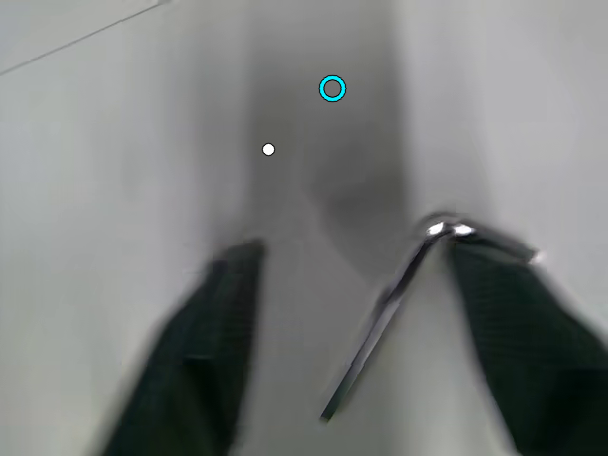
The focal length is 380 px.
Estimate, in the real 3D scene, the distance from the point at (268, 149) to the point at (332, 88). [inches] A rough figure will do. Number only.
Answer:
1
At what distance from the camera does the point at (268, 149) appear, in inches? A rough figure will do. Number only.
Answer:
5
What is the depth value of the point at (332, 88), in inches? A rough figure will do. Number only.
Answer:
5
